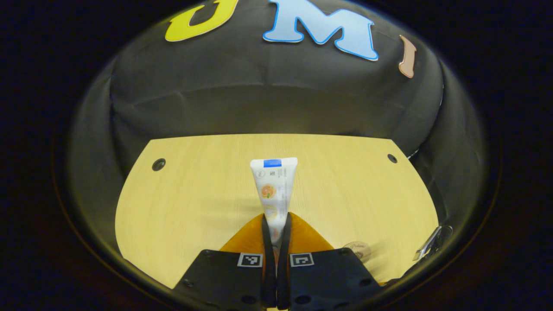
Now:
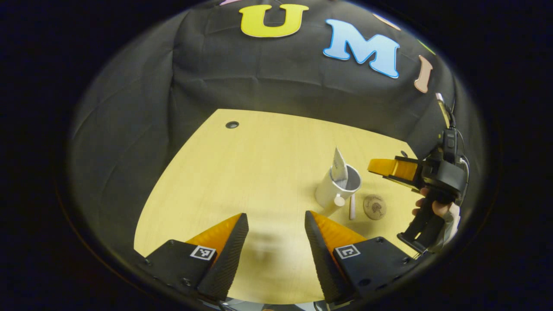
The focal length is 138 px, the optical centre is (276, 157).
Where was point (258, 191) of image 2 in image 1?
[188, 256]
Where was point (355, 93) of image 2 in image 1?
[317, 88]
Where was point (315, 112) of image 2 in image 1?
[264, 124]
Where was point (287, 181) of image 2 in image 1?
[221, 242]
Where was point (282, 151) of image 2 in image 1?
[214, 194]
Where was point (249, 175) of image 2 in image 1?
[176, 233]
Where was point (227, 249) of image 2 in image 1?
on the gripper
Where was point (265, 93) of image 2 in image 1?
[195, 109]
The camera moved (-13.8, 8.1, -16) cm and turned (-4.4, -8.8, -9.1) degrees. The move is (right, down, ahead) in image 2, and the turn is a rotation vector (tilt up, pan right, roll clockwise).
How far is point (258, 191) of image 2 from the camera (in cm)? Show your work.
Match in image 1: (188, 256)
Lens distortion: too large to triangulate
Estimated depth ≈ 37.2 cm
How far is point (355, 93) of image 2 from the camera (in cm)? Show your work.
Match in image 1: (317, 88)
Lens distortion: too large to triangulate
Estimated depth ≈ 51.2 cm
